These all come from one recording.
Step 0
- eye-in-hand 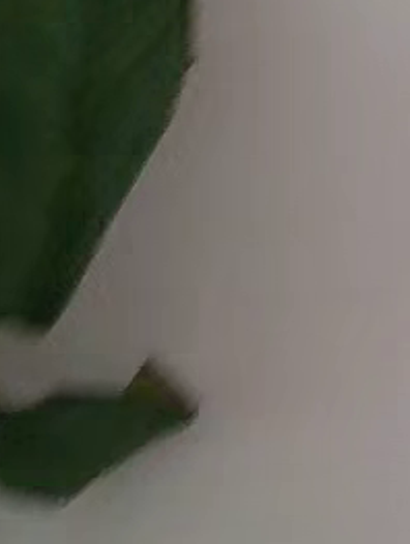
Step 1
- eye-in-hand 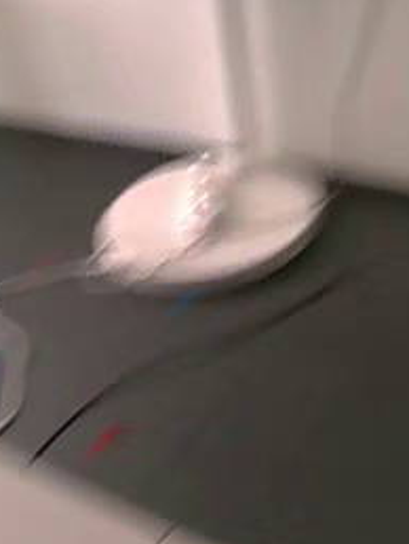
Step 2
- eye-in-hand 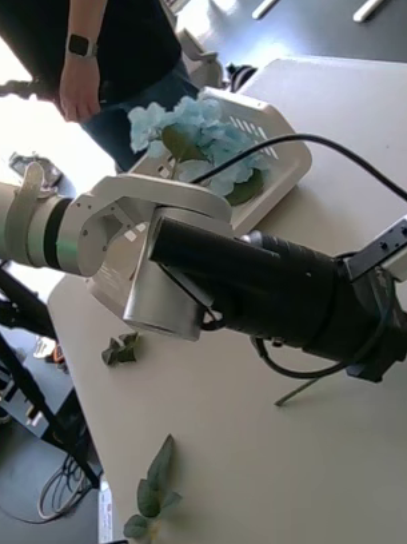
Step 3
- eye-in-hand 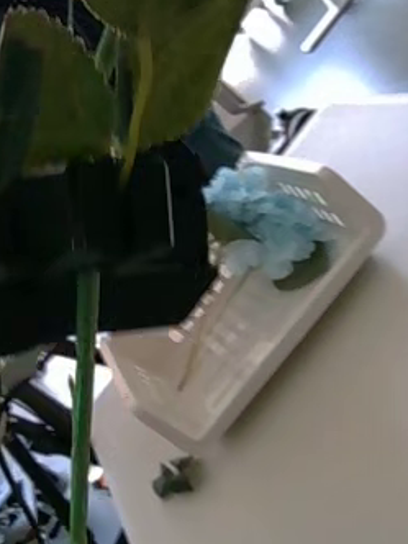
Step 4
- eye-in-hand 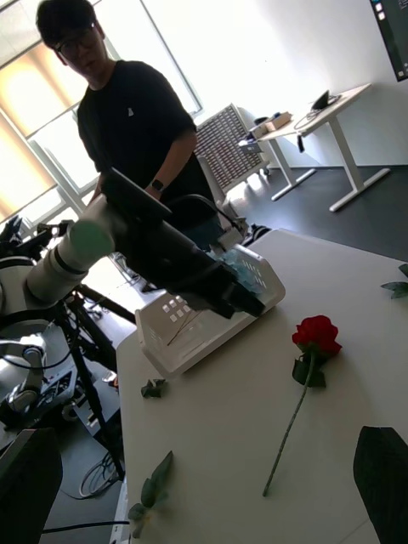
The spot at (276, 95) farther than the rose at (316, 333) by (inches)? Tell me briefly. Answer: By about 110.2 inches.
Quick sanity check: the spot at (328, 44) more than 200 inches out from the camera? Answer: no
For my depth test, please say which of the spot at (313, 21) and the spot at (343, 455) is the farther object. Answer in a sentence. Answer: The spot at (313, 21) sits farther back.
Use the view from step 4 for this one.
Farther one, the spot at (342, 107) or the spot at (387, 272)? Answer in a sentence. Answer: The spot at (342, 107) is the more distant one.
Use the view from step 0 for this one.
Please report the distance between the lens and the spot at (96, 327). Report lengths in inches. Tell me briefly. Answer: Roughly 6.5 inches.
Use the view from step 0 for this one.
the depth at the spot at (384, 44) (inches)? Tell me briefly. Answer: About 6.9 inches.
